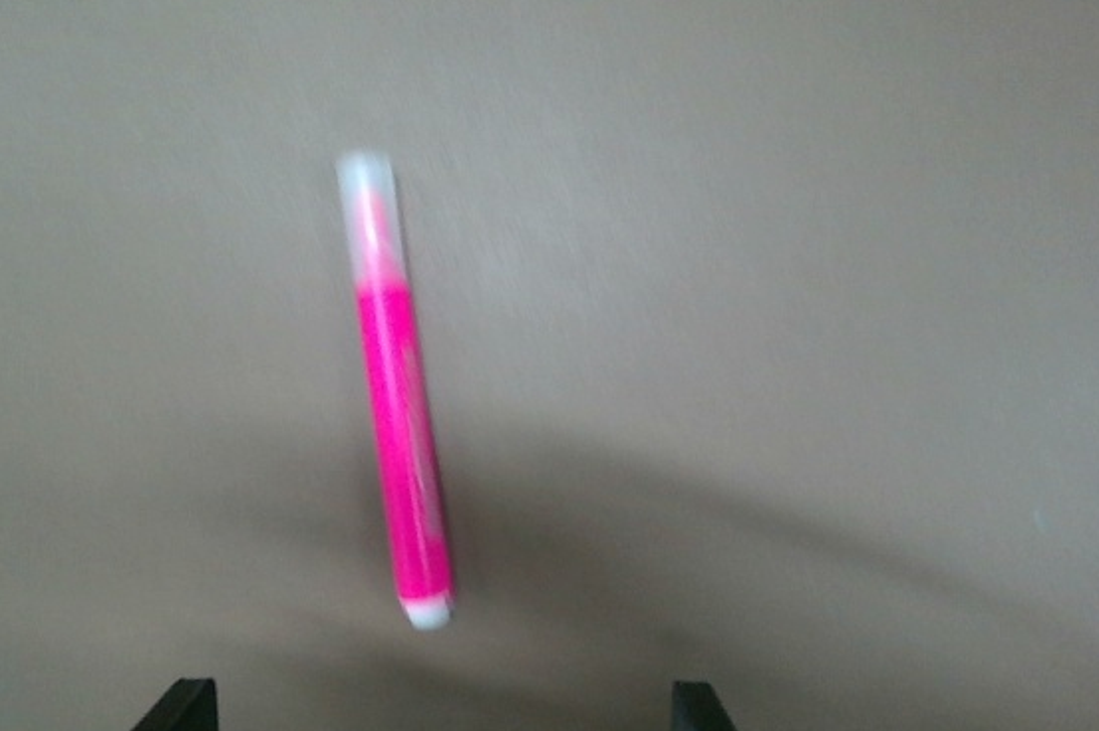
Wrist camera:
Query: Is the width of the pink marker at <400, 420> above 4 cm?
1: No 2: Yes
Result: 1
Query: How long is it, the pink marker at <400, 420>?
1: 13.5 cm 2: 25.1 cm
Result: 1
Query: Estimate depth: the pink marker at <400, 420>.
1: 12.8 cm 2: 21.4 cm
Result: 2
